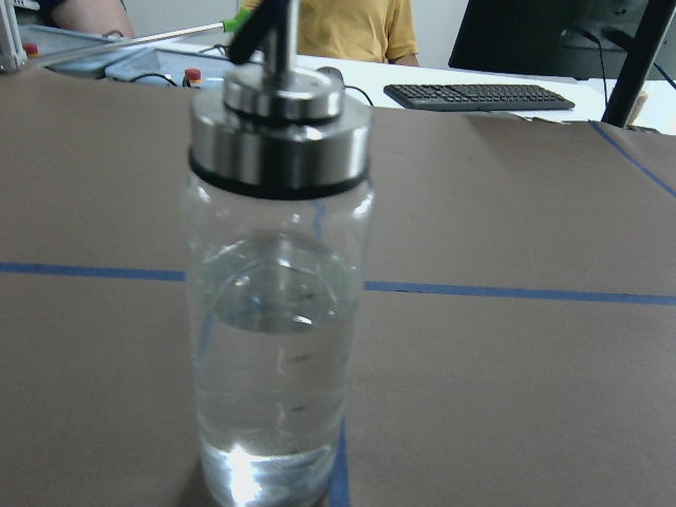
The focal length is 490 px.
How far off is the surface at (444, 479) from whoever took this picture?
23.0cm.
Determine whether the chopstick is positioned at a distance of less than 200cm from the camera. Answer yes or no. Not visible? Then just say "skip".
skip
